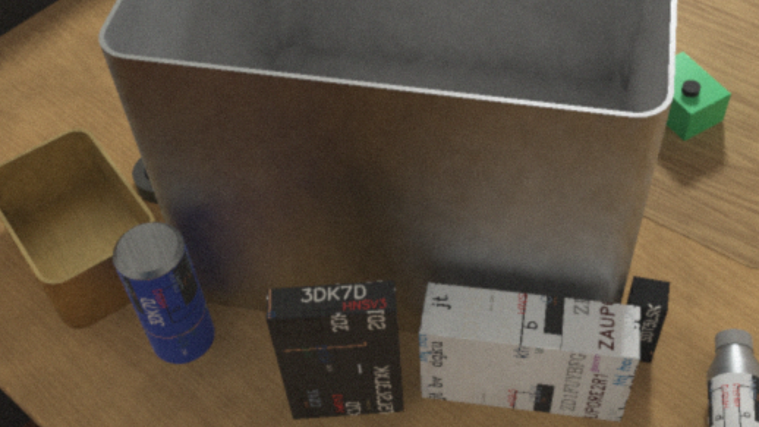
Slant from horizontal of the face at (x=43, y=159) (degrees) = 90
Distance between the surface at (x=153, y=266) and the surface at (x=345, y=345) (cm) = 15.4
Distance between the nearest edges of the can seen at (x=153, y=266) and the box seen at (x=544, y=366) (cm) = 18.2
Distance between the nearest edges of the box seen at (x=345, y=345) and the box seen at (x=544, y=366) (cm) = 1.5
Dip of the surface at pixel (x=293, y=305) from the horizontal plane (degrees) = 0
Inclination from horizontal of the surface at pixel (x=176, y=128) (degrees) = 90
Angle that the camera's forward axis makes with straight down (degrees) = 38
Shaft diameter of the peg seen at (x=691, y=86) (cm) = 1.8
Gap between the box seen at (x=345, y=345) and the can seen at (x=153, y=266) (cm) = 8.3
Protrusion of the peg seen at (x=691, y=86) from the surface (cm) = 0.7
